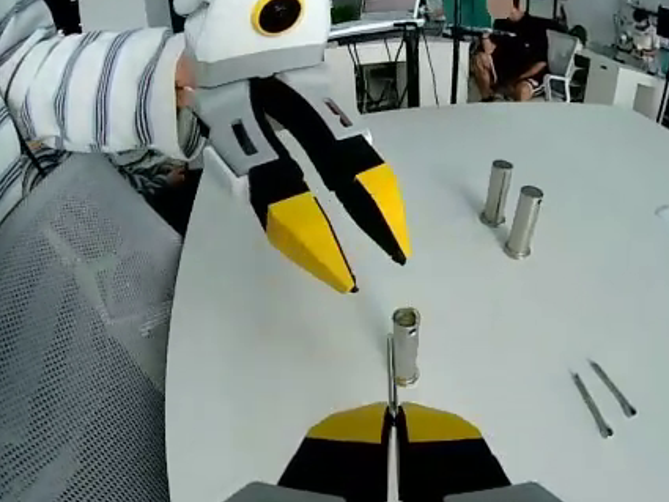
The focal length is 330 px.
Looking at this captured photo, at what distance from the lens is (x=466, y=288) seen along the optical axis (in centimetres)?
24.7

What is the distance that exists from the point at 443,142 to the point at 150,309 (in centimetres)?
44.0

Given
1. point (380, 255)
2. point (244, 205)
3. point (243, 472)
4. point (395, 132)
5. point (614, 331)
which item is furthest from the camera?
point (395, 132)

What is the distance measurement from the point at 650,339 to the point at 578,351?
79 millimetres

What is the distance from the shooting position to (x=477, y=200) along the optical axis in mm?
337

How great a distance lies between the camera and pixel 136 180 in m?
0.808

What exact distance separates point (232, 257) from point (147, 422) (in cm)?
17.5

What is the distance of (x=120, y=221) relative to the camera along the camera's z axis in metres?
0.292

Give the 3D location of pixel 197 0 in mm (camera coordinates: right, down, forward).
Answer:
(-74, -125, 123)

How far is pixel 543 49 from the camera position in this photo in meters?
1.546

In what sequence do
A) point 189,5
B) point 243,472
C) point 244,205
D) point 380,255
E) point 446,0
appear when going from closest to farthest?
point 189,5 → point 243,472 → point 380,255 → point 244,205 → point 446,0

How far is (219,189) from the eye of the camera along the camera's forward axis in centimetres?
43.4

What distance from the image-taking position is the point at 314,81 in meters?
0.178

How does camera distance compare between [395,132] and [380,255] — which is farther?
[395,132]

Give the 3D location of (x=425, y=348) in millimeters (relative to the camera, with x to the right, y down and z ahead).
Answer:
(60, 66, 212)

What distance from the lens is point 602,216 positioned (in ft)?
0.956

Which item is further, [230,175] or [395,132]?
[395,132]

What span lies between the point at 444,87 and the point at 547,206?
1.863 metres

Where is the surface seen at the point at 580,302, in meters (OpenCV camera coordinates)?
(0.196, 0.042, 0.214)

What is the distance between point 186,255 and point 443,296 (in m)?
0.257

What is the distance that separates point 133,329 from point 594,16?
598.5 centimetres

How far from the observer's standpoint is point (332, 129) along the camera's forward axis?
0.165 meters

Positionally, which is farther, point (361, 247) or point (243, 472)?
point (361, 247)
